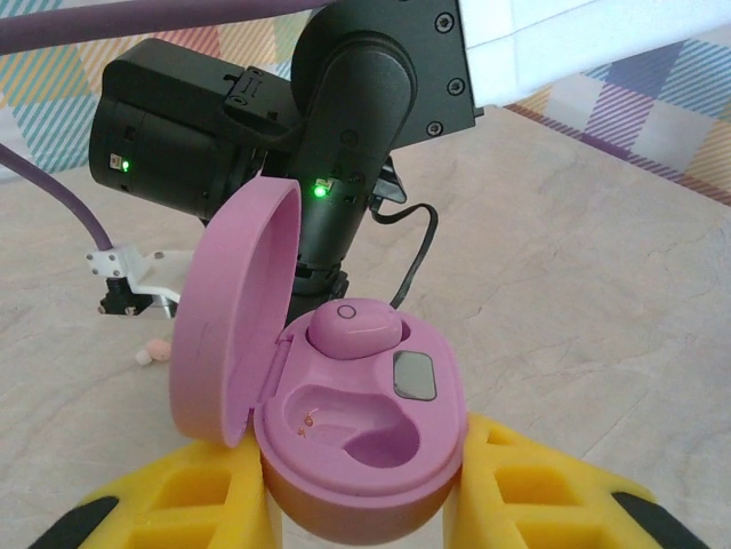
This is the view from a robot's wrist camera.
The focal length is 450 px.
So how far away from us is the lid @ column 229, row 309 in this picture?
5.9 cm
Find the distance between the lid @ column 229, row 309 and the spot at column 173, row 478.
2.9 cm
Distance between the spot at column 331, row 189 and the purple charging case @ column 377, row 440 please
12.3 cm
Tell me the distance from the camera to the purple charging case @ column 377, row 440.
8.2 cm
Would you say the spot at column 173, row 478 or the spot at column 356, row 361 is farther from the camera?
the spot at column 356, row 361
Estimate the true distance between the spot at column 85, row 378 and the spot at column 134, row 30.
29.6 cm
